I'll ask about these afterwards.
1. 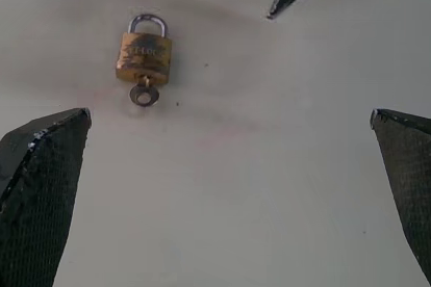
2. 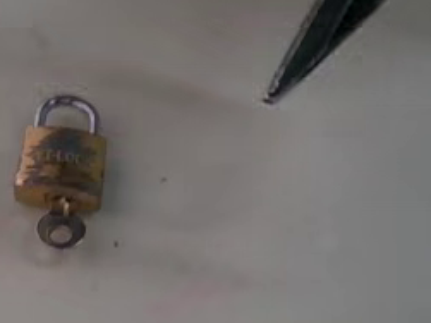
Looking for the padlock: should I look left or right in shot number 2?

left

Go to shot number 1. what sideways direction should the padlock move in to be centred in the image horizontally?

right

